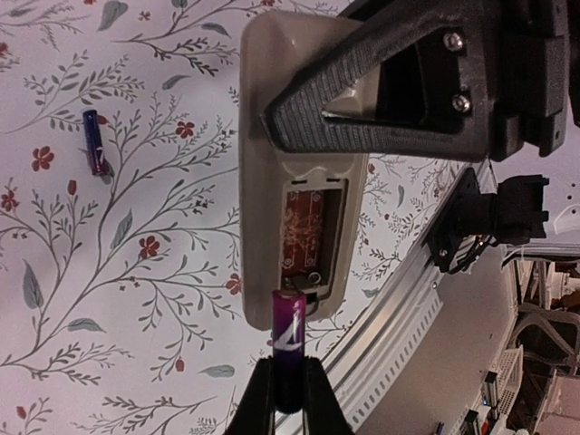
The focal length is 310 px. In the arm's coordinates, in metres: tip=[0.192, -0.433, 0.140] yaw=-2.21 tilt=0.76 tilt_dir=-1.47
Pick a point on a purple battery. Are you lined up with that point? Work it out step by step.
Purple battery: at (288, 325)
Where the gripper would land if it went straight down: (288, 372)
Error right in the picture ≈ -0.004 m
Error up in the picture ≈ 0.019 m
Picture right, in the arm's axes = (cos(yaw), sin(yaw)) = (cos(-2.21), sin(-2.21)) = (-0.597, -0.803)
Picture up, in the arm's axes = (-sin(yaw), cos(yaw)) = (0.803, -0.597)
Move = error right * picture right + error up * picture up = -0.004 * (-0.597, -0.803) + 0.019 * (0.803, -0.597) = (0.018, -0.008) m
Goal = tip + move = (0.192, -0.433) + (0.018, -0.008) = (0.210, -0.441) m
Length of the move = sqrt(0.018^2 + (-0.008)^2) = 0.01970 m
Lined up (within 0.02 m)? 0.01970 < 0.02, so yes
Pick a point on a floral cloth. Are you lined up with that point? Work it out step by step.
Floral cloth: at (128, 339)
Where the gripper would land if it went straight down: (288, 372)
Error right in the picture ≈ -0.038 m
Error up in the picture ≈ -0.031 m (as if seen from straight overhead; perspective puts the point's pixel above the landing spot)
Picture right, in the arm's axes = (cos(yaw), sin(yaw)) = (cos(-2.21), sin(-2.21)) = (-0.597, -0.803)
Picture up, in the arm's axes = (-sin(yaw), cos(yaw)) = (0.803, -0.597)
Move = error right * picture right + error up * picture up = -0.038 * (-0.597, -0.803) + (-0.031) * (0.803, -0.597) = (-0.002, 0.049) m
Goal = tip + move = (0.192, -0.433) + (-0.002, 0.049) = (0.190, -0.384) m
Length of the move = sqrt((-0.002)^2 + 0.049^2) = 0.049 m
Lined up (within 0.02 m)? 0.049 >= 0.02, so no
